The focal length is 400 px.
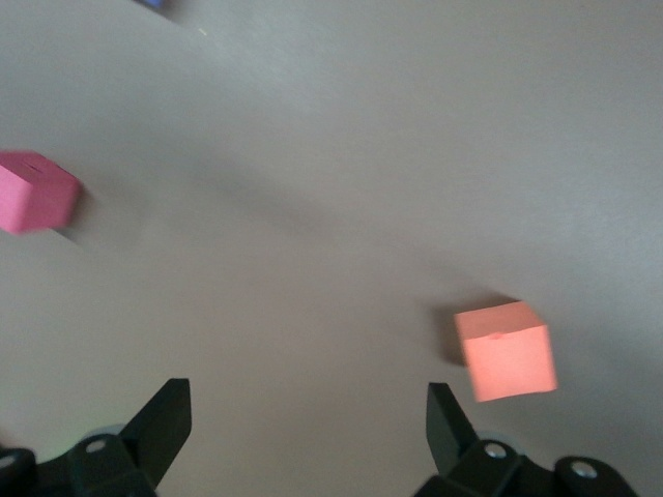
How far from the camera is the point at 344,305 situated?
402 millimetres

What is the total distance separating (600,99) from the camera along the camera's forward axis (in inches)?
12.65

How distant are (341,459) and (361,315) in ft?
0.568

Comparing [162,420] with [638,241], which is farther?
[638,241]

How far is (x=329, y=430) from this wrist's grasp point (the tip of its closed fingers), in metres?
0.304

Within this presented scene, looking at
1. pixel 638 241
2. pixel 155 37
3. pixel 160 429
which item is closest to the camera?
pixel 160 429

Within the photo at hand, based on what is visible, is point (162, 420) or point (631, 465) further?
point (631, 465)

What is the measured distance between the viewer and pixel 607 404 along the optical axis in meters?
0.376

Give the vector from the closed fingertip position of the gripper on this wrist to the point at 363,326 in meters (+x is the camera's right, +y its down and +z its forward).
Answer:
(0.039, 0.012, 0.239)

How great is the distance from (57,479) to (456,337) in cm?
34.6

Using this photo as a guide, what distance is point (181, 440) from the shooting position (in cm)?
14.2

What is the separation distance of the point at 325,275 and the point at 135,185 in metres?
0.219

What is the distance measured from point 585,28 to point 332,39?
0.203m

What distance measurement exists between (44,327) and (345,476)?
0.398 meters

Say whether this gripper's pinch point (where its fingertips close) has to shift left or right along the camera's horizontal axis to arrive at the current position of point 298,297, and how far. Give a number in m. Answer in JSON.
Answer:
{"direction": "left", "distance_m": 0.026}

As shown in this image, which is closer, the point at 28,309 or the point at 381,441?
the point at 381,441

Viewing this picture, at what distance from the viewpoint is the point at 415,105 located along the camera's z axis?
0.348 m

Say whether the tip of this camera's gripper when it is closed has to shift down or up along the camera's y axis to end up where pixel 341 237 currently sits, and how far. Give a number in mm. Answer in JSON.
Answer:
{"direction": "up", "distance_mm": 77}

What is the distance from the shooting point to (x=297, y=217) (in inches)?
15.36

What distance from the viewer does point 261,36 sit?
0.359 metres

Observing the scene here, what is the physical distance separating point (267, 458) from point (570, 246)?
390 millimetres

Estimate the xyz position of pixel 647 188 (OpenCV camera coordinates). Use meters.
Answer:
(0.259, -0.053, 0.329)

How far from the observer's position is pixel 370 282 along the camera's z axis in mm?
392

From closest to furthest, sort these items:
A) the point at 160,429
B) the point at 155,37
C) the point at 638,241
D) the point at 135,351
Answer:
the point at 160,429
the point at 638,241
the point at 155,37
the point at 135,351

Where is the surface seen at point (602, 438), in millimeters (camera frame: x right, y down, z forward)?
(258, 179, 384)

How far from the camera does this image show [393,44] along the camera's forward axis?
0.340 metres

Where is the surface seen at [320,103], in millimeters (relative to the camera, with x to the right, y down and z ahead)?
(-13, -136, 362)
